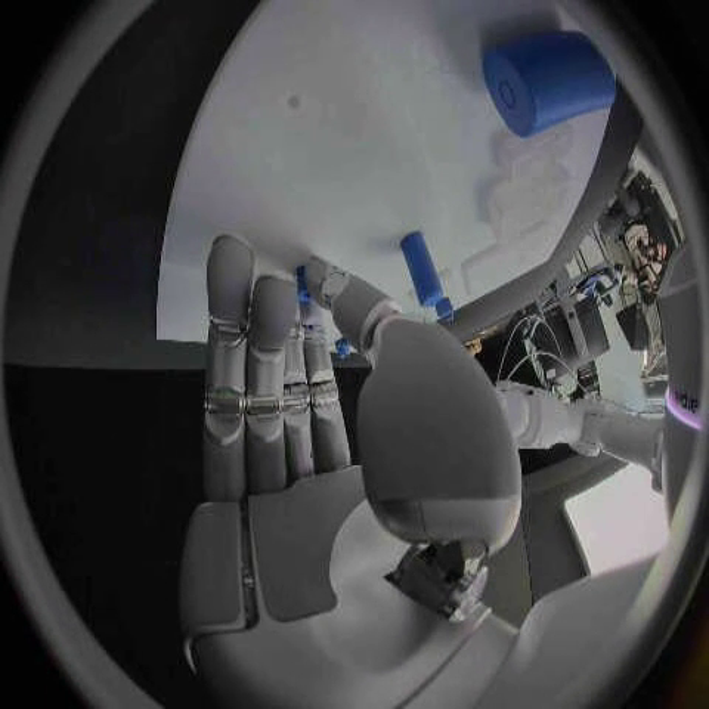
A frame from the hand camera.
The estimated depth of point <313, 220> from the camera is 0.099 m.
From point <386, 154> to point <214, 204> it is 0.082 m.
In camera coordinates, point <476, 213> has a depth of 0.119 m.
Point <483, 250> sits 0.168 m from the camera.
